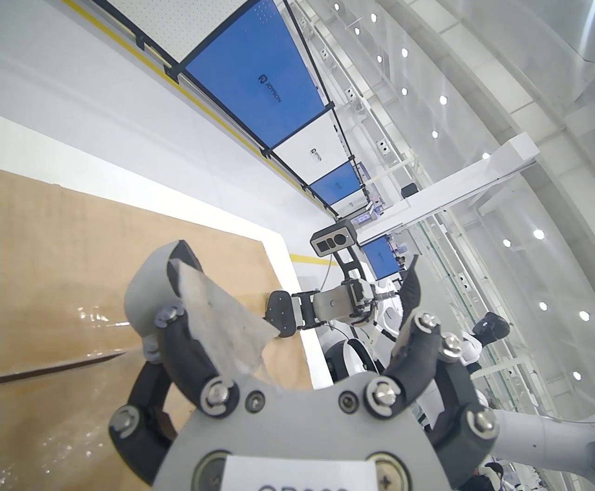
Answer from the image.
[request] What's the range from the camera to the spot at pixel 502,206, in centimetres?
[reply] 484.8
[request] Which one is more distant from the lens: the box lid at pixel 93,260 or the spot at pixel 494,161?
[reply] spot at pixel 494,161
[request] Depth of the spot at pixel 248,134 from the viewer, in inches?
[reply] 106.9
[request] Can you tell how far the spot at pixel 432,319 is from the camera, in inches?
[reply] 3.1
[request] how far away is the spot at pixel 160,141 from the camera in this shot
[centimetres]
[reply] 141.3
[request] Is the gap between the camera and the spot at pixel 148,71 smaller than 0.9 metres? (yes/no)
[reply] no
